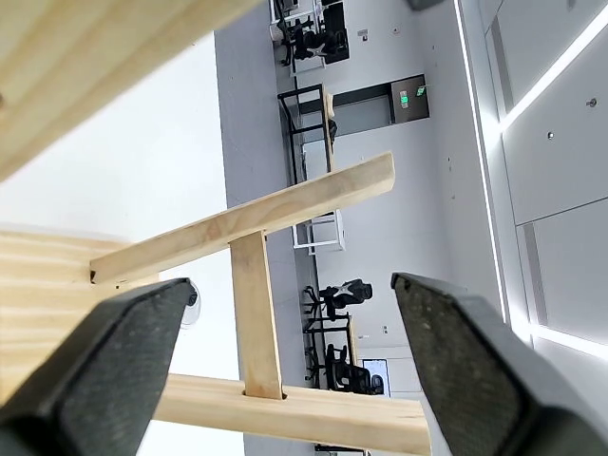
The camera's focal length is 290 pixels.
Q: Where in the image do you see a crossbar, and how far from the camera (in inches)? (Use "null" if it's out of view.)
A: (251, 218), 7 in
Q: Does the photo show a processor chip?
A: No.
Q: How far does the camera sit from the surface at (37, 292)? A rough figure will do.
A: Somewhere near 7 in.
